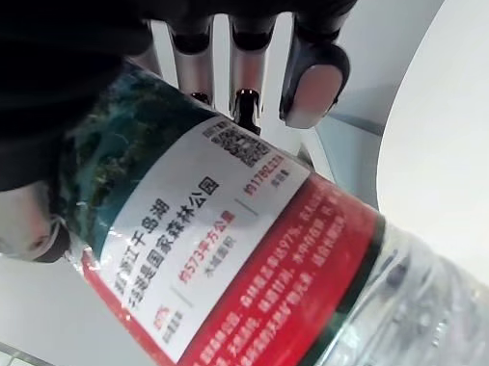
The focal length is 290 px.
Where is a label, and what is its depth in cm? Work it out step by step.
Location: (234, 251)
Endpoints: (157, 361), (305, 170)
Span in the image = √((305 - 157)² + (361 - 170)²) = 242 px
Actual span ≈ 6.0 cm
Distance from the camera = focal length × actual span / span in the image = 290 × 6.0 / 242 = 7.2 cm
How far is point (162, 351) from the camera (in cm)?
6.8
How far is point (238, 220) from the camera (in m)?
0.068
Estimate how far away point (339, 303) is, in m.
0.063
